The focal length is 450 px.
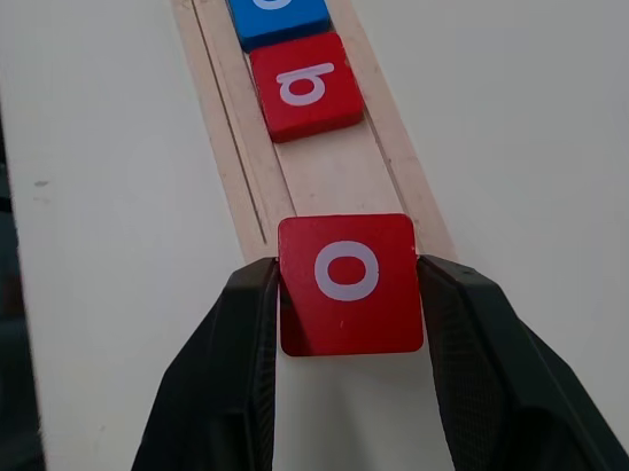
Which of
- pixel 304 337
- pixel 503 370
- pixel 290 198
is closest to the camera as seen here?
pixel 503 370

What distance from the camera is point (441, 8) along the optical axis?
0.571 feet

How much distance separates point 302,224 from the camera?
103 mm

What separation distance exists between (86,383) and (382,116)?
5.03 inches

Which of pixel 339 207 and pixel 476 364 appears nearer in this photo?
pixel 476 364

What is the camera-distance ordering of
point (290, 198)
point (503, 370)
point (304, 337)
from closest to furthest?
point (503, 370), point (304, 337), point (290, 198)

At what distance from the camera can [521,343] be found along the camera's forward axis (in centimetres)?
6.7

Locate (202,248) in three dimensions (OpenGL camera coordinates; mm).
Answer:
(-37, -4, -151)

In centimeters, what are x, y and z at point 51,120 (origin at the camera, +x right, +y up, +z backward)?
(-9.8, 4.3, -16.4)

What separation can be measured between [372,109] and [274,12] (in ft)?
0.14

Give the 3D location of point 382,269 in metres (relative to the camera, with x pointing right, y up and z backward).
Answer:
(0.015, -0.007, -0.100)

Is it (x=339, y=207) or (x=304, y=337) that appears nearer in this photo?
(x=304, y=337)

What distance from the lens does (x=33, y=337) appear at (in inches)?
5.56

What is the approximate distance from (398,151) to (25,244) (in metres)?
0.13

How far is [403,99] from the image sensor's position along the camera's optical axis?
0.16 meters

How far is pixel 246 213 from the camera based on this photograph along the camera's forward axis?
0.14 meters

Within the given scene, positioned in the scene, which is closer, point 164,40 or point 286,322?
point 286,322

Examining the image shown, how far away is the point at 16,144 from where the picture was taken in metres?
0.16

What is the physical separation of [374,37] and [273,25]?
0.05 m

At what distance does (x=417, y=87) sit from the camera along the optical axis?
0.16 meters

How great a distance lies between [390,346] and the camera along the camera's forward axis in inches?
3.80

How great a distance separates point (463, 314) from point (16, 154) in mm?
163
